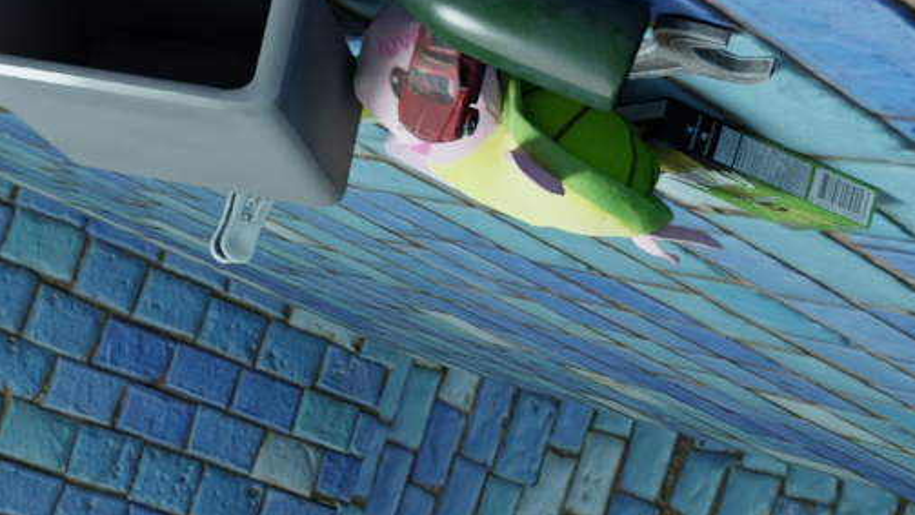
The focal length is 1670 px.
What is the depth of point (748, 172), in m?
1.006
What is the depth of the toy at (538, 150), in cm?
96.4
